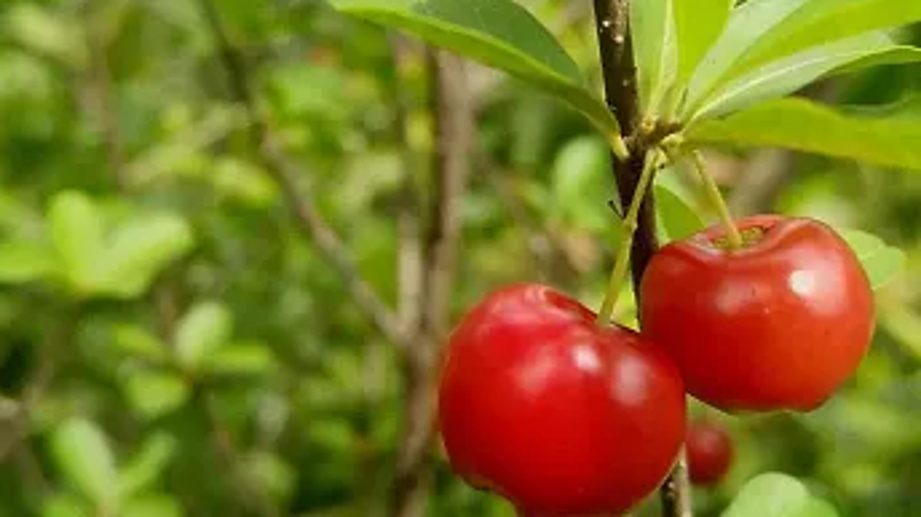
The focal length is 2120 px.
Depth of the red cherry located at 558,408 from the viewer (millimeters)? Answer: ~192 millimeters
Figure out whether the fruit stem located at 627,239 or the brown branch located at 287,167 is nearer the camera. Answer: the fruit stem
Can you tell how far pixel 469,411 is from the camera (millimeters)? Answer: ~198 millimeters
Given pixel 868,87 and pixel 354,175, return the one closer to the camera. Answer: pixel 868,87
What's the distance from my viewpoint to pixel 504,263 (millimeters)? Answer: ~542 millimeters
